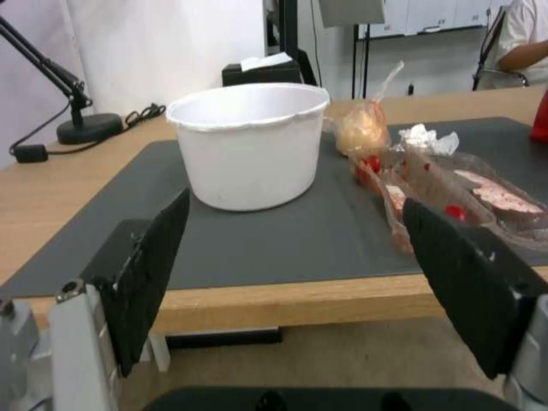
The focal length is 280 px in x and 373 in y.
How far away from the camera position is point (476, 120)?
589mm

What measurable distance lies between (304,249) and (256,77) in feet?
1.635

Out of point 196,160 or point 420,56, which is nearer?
point 196,160

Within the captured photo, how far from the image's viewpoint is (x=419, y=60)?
9.482ft

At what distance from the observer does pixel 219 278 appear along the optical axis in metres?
0.263

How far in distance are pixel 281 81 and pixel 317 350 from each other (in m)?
0.839

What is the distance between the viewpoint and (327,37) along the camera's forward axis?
278.0 cm

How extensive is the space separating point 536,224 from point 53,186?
662 mm

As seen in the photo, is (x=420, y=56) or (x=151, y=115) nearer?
(x=151, y=115)

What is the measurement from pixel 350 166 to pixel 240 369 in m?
0.932

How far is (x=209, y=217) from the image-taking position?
0.350 metres

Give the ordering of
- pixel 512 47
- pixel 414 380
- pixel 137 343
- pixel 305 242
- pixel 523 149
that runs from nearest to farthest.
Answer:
pixel 137 343
pixel 305 242
pixel 523 149
pixel 414 380
pixel 512 47

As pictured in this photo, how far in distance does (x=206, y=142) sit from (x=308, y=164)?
5.13 inches

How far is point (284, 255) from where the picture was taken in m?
0.283

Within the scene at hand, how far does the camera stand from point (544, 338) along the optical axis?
68mm

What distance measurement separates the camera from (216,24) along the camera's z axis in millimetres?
796

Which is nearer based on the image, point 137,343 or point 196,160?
point 137,343

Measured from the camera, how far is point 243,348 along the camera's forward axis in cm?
118.8

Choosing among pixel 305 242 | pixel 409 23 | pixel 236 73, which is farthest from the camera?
pixel 409 23

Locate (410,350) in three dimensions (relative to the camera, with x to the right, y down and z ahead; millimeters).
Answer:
(564, 450, 1117)

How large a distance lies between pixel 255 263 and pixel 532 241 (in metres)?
0.252

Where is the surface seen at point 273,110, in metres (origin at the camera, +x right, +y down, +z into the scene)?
(0.003, -0.123, 0.485)

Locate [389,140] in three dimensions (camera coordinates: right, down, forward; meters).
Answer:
(0.194, -0.079, 0.456)
